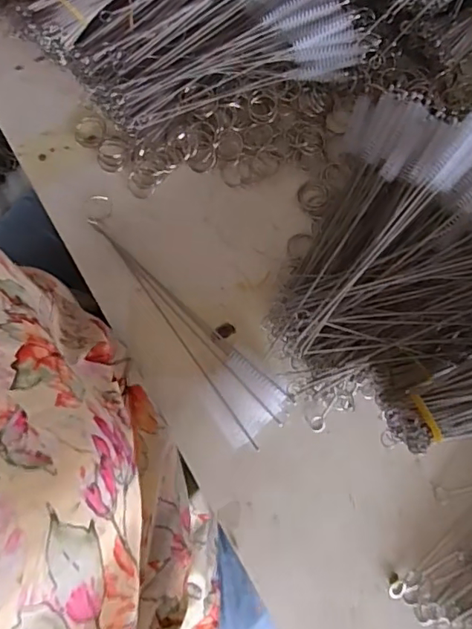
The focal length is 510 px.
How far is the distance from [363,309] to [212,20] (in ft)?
0.882

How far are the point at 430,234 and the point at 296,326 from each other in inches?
4.31

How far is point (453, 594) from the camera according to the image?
35.2 centimetres

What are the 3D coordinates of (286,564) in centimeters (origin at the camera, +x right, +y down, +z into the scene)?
(3.4, 15.3, 36.5)

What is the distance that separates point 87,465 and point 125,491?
24 millimetres

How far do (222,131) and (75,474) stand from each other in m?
0.276

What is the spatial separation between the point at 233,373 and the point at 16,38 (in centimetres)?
34.6

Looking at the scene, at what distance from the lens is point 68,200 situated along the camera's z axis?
0.405m

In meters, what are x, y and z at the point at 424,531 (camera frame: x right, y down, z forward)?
(0.124, 0.135, 0.361)

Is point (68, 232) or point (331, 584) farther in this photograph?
point (68, 232)

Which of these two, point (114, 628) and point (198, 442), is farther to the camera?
point (198, 442)

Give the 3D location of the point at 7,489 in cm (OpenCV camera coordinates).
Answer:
(-7.9, 5.8, 20.3)

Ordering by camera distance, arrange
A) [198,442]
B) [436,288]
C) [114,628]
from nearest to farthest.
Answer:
[114,628] < [436,288] < [198,442]

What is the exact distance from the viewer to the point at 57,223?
1.321ft

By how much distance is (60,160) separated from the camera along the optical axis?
1.357ft

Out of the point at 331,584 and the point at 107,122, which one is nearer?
the point at 331,584

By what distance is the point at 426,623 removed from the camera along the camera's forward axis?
355 mm

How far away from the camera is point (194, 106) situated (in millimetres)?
392

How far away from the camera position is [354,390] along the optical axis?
0.367 meters

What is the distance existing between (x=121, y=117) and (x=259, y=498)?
0.302m

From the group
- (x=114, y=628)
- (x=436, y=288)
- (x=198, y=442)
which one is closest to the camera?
(x=114, y=628)

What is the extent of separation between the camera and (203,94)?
1.284 feet

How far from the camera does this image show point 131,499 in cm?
25.2
